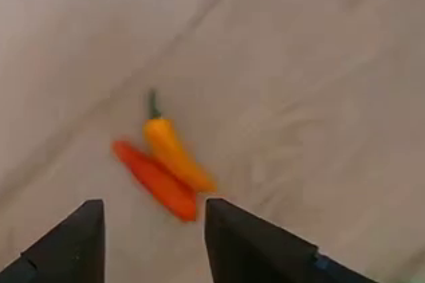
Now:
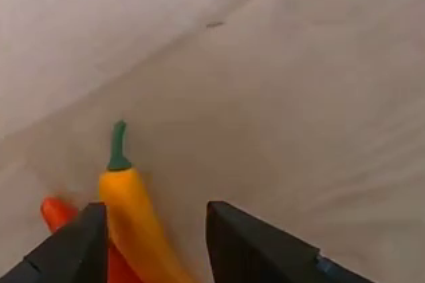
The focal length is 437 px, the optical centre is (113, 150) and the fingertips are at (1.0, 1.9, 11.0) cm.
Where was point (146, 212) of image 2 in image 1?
[175, 141]
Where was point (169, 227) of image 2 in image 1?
[189, 146]
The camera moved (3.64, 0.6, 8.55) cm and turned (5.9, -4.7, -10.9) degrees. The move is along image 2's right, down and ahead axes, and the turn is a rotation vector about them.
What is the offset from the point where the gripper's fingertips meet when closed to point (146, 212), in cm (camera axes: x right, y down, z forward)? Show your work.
Match in image 1: (175, 141)
Lens distortion: small
With the camera's turn undone = (175, 141) rotated by (-5.9, 4.7, 10.9) degrees = (209, 202)
Shift in x = 209 - 146 = 63 px
Pixels from centre = 209 - 113 = 96 px
Depth = (focal length × move right - pixels from centre × move ahead) / shift = (437 × 3.64 - 96 × 8.55) / 63 = (1590.68 - 820.8) / 63 = 769.88 / 63 = 12.2 cm
Right of the camera = (x - centre x) × depth / focal length = (146 - 113) × 12.2 / 437 = 0.9 cm
Down from the camera = (y - centre y) × depth / focal length = (212 - 150) × 12.2 / 437 = 1.7 cm
Offset = (right, down, depth) - fingertips = (0.9, 1.7, 12.2) - (1.0, 1.9, 11.0) = (-0.1, -0.2, 1.2) cm
Between the fingers? maybe
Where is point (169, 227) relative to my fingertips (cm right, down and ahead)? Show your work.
Match in image 1: (189, 146)
Lens distortion: small
With the camera's turn undone = (189, 146) rotated by (-5.9, 4.7, 10.9) degrees = (222, 210)
Shift in x = 222 - 169 = 53 px
Pixels from centre = 222 - 113 = 109 px
Depth = (focal length × move right - pixels from centre × move ahead) / shift = (437 × 3.64 - 109 × 8.55) / 53 = (1590.68 - 931.95) / 53 = 658.73 / 53 = 12.4 cm
Right of the camera = (x - centre x) × depth / focal length = (169 - 113) × 12.4 / 437 = 1.6 cm
Down from the camera = (y - centre y) × depth / focal length = (227 - 150) × 12.4 / 437 = 2.2 cm
Offset = (right, down, depth) - fingertips = (1.6, 2.2, 12.4) - (1.0, 1.9, 11.0) = (0.6, 0.3, 1.4) cm
Between the fingers? maybe
